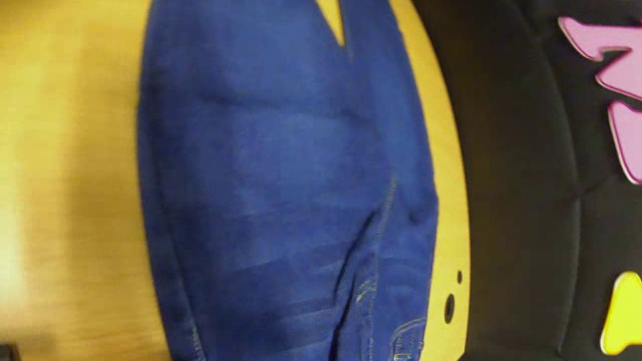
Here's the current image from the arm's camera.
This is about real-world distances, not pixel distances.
**Question:** How far off is the spot at <403, 147> from the spot at <56, 163>? No need to be exact.
**Answer:** 35 centimetres

**Question:** How far off is the spot at <20, 194> from the spot at <453, 300>? No need to be exact.
**Answer:** 58 centimetres

**Question:** How far off is the spot at <337, 138> from the spot at <395, 79>? No need to be exact.
**Answer:** 23 centimetres

**Question:** The spot at <453, 300> vs the spot at <403, 147>: is the first one farther from the camera?
**Answer:** yes

